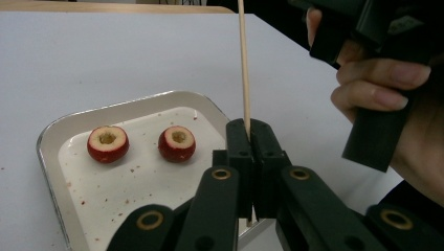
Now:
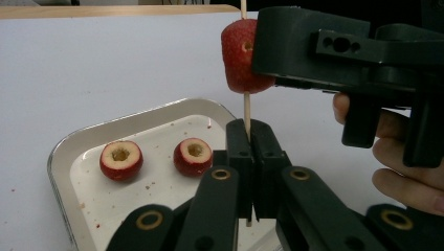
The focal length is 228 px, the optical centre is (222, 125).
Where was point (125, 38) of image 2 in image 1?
[118, 33]
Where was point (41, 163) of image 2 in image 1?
[31, 145]
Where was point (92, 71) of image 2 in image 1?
[85, 63]
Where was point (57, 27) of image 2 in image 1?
[52, 21]
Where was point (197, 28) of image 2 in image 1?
[190, 27]
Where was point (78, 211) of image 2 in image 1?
[64, 189]
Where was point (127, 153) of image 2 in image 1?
[113, 137]
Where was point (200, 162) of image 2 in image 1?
[183, 148]
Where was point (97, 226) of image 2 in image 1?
[82, 203]
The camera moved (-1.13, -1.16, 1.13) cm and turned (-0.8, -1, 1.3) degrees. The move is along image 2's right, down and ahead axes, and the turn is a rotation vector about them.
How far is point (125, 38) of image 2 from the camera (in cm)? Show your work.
Match in image 1: (118, 33)
Lens distortion: small
Without the rotation = (118, 33) rotated by (0.8, 1, -1.3) degrees = (120, 32)
Shift in y = 32 - 38 = -6 px, too small to triangulate
Depth: about 32.1 cm
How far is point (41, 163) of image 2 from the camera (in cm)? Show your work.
Match in image 1: (31, 145)
Lens distortion: small
Without the rotation = (31, 145) rotated by (0.8, 1, -1.3) degrees = (38, 146)
Shift in y = 146 - 163 = -17 px
Pixels from centre = 146 - 125 = 21 px
Depth = (focal length * move down - pixels from centre * move ahead) / shift = (228 * (-1.16) - 21 * 1.13) / (-17) = (-264.48 - 23.73) / (-17) = -288.21 / (-17) = 17.0 cm
